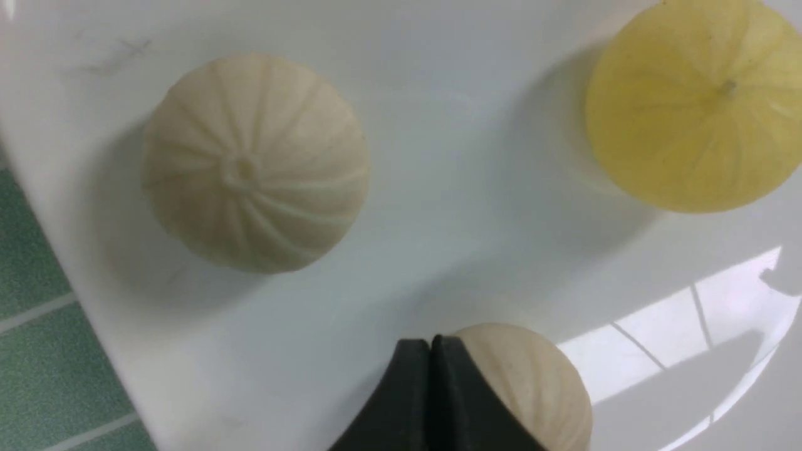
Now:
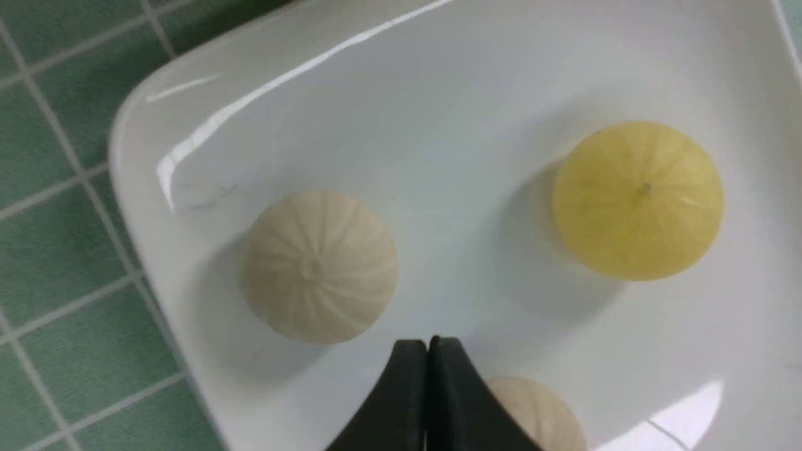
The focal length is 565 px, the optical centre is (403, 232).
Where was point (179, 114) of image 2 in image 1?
out of view
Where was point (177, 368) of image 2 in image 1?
[68, 287]
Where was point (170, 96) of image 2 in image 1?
out of view
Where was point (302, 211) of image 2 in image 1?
[231, 85]
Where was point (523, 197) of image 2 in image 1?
[545, 91]
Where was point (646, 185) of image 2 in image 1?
[729, 83]
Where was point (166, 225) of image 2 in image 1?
[42, 93]
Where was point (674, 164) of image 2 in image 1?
[771, 55]
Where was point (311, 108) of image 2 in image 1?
out of view
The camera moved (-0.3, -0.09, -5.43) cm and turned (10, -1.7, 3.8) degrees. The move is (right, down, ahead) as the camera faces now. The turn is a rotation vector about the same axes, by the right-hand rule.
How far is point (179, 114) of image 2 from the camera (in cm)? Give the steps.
Same point in image 1: out of view, so can't triangulate
Depth by eye ≈ 19.7 cm
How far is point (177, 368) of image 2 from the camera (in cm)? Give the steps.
Same point in image 1: (68, 287)
Lens distortion: small
Corrected for the turn = (68, 287) rotated by (-10, 1.7, -3.8) degrees = (86, 410)
Parallax in x = 86 − 177 = -91 px
Pixels from centre = 86 − 403 = -317 px
Depth = (focal length × move right − pixels from centre × move ahead) ÷ parallax = (565 × (-0.3) − (-317) × (-5.43)) ÷ (-91) = (-169.5 − 1721.31) ÷ (-91) = -1890.81 ÷ (-91) = 20.8 cm
